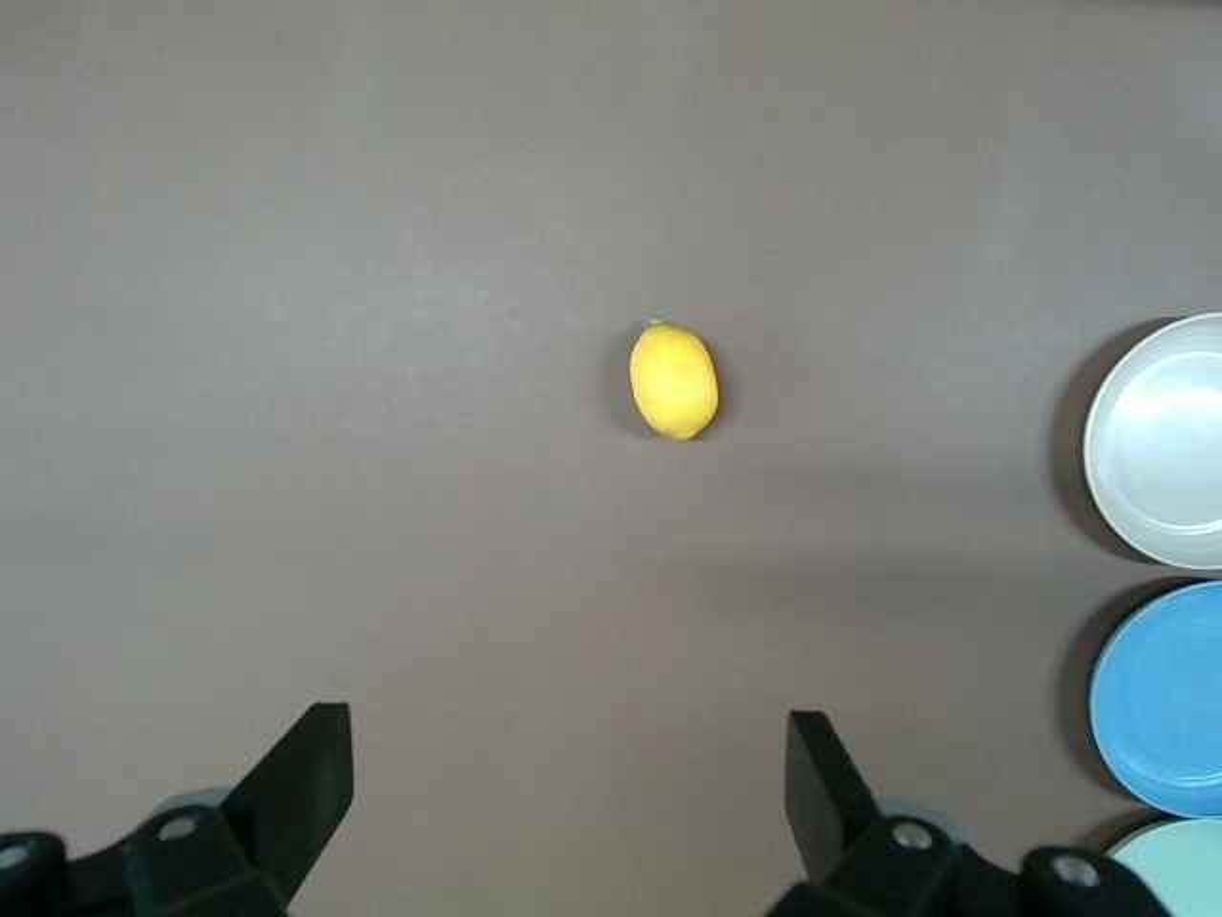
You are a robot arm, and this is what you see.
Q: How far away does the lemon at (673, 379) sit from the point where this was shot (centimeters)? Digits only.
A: 53.6
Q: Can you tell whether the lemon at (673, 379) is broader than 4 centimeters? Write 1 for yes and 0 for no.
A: 1
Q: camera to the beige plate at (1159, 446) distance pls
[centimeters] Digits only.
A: 57.9
